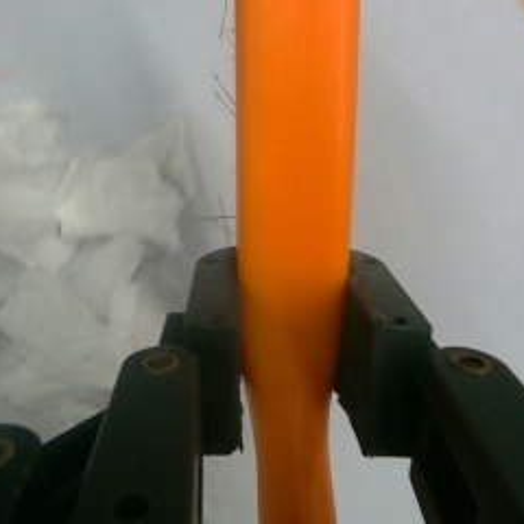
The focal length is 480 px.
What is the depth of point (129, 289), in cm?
21.3
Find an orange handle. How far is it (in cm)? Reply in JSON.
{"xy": [295, 186], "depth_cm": 8.3}
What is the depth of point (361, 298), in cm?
8.4
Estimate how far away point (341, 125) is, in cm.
8.1
